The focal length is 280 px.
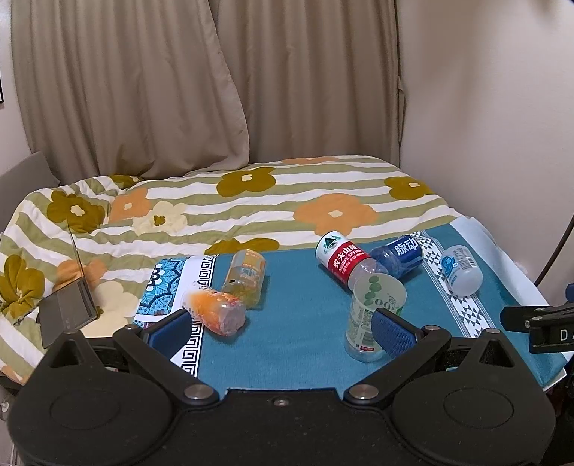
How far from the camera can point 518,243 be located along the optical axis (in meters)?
0.748

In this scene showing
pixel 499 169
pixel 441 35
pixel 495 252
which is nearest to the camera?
pixel 495 252

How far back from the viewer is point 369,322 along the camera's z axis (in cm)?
28.9

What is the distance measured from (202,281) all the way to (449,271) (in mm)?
431

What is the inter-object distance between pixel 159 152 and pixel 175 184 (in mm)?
327

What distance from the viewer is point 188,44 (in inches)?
41.66

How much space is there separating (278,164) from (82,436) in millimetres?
1406

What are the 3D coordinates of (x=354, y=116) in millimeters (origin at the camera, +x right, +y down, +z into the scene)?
(390, -670, 1480)

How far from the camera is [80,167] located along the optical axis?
1.292 m

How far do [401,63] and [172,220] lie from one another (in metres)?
1.417

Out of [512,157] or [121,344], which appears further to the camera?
[512,157]

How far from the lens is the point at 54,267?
760mm

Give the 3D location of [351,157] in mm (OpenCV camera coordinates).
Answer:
(351, -413, 1455)

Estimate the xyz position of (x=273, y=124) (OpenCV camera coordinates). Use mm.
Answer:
(-73, -592, 1442)

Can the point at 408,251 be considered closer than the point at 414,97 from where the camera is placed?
Yes

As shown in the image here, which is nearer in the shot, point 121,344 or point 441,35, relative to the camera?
point 121,344

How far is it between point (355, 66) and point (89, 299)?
1613mm

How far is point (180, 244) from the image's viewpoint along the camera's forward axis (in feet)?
2.975

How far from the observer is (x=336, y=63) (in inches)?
50.38

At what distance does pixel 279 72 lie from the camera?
128.2 centimetres

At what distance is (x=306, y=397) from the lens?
59 mm

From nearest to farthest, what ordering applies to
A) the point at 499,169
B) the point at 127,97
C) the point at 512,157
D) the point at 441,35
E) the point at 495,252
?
1. the point at 495,252
2. the point at 512,157
3. the point at 499,169
4. the point at 441,35
5. the point at 127,97

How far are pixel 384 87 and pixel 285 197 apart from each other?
0.932 meters
